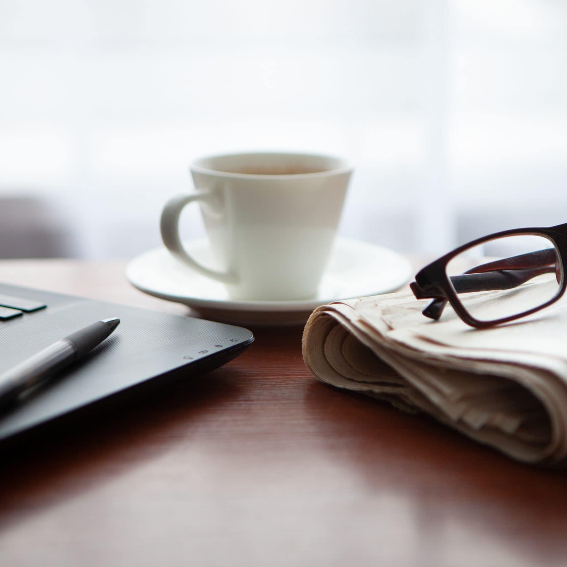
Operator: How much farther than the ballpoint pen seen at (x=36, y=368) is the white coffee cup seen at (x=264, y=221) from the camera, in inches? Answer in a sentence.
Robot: The white coffee cup seen at (x=264, y=221) is 5.8 inches farther back.
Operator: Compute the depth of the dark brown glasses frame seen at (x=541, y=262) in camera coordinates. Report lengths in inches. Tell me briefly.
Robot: 19.3 inches from the camera.
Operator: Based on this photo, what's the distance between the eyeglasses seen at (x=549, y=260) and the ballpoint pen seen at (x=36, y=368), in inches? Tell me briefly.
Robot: About 9.4 inches apart.
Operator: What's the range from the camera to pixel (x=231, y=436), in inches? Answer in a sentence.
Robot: The depth is 16.8 inches.
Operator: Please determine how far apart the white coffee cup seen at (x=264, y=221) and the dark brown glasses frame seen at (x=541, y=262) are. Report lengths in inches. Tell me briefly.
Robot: ~6.0 inches
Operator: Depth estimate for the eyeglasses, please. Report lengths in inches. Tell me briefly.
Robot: Roughly 19.3 inches.
